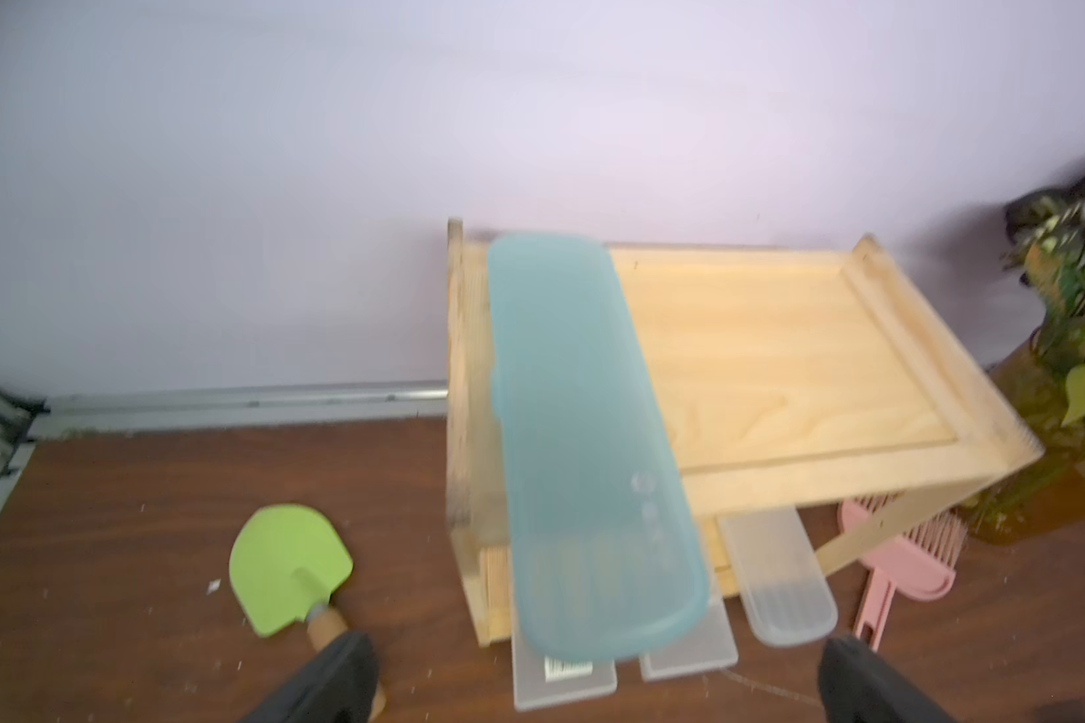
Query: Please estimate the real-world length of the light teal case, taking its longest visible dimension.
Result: It comes to about 7.7 inches.
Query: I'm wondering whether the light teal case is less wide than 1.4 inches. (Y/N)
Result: N
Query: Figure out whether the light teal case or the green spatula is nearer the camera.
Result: The light teal case, it seems.
